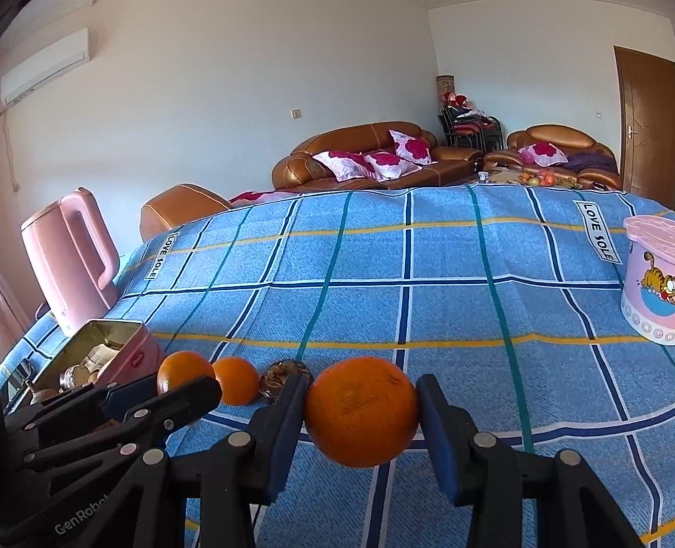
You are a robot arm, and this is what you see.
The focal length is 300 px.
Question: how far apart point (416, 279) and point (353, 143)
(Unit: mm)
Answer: 2681 mm

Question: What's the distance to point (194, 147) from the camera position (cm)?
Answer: 203.8 cm

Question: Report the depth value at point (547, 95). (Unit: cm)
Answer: 252.9 cm

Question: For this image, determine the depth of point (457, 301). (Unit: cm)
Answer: 23.5 cm

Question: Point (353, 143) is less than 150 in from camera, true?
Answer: Yep

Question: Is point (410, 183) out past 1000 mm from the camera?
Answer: Yep

